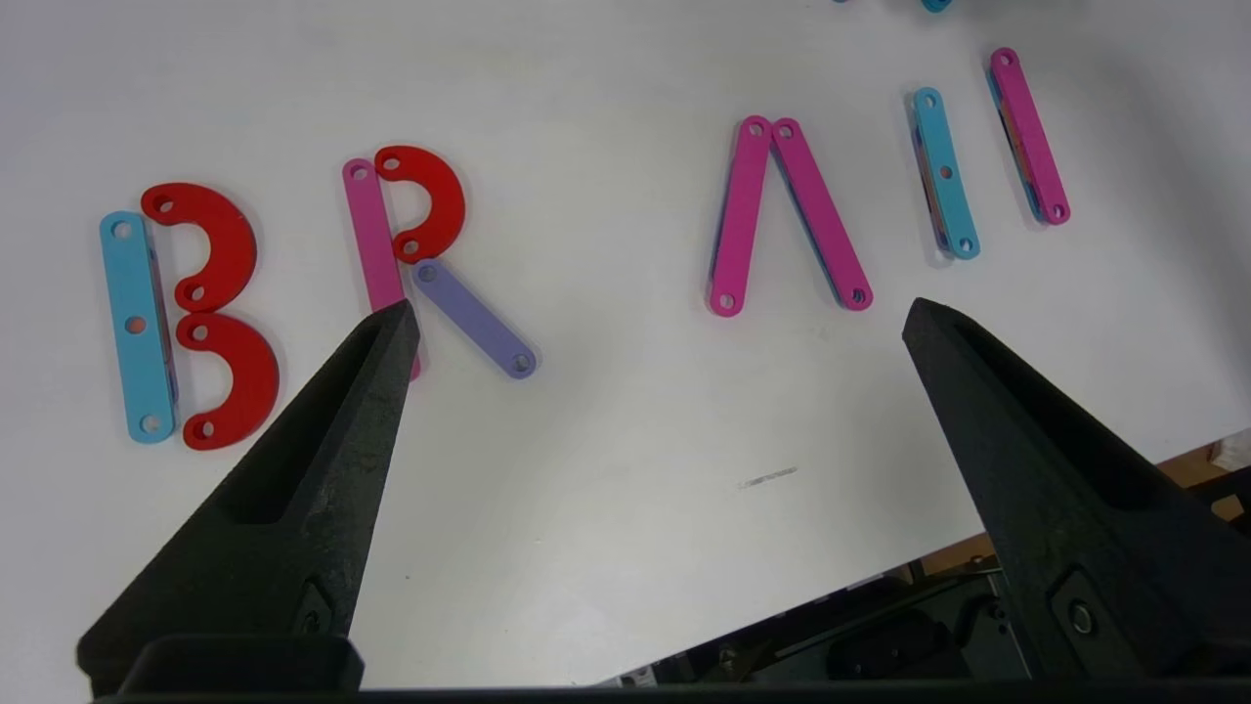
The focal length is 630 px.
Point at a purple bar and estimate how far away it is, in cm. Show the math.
Location: (473, 319)
Endpoints: (418, 264), (532, 374)
Span in the image = sqrt((532 - 418)**2 + (374 - 264)**2) = 158 px
True span ~ 8.9 cm
Distance from the camera = focal length * true span / span in the image = 630 * 8.9 / 158 = 35.5 cm
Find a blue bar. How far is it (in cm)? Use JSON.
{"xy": [136, 328], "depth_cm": 31.9}
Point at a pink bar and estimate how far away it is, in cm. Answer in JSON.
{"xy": [375, 249], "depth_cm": 34.9}
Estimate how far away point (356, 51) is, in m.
0.371
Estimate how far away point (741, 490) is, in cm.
36.5
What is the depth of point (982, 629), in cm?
46.2
